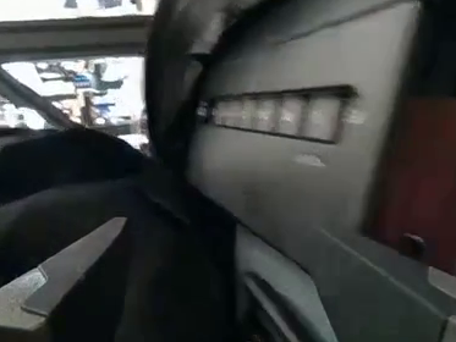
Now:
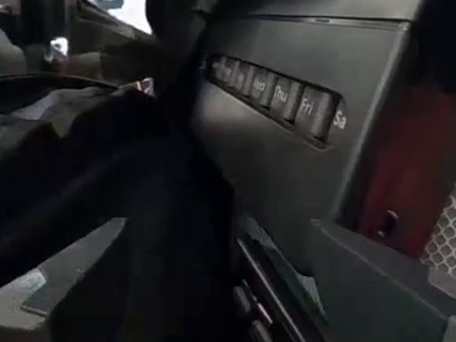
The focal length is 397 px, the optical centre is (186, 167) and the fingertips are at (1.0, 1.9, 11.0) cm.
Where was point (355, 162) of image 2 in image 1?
[373, 158]
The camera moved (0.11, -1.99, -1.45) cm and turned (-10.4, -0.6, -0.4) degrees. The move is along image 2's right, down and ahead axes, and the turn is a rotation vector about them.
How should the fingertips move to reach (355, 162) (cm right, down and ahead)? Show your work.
Match in image 1: (373, 158)
Lens distortion: small
Corrected for the turn = (373, 158) rotated by (10.4, 0.6, 0.4) degrees = (382, 86)
Disparity in y = 86 − 162 = -76 px
Pixels from centre = 86 − 167 = -81 px
Depth = (focal length × move down − pixels from centre × move ahead) ÷ disparity = (397 × (-1.99) − (-81) × (-1.45)) ÷ (-76) = (-790.03 − 117.45) ÷ (-76) = -907.48 ÷ (-76) = 11.9 cm
Right of the camera = (x − centre x) × depth ÷ focal length = (355 − 186) × 11.9 ÷ 397 = 5.1 cm
Down from the camera = (y − centre y) × depth ÷ focal length = (162 − 167) × 11.9 ÷ 397 = -0.1 cm
Offset = (right, down, depth) − fingertips = (5.1, -0.1, 11.9) − (1.0, 1.9, 11.0) = (4.1, -2.0, 0.9) cm
If I closed now, would that point be between the fingertips? no
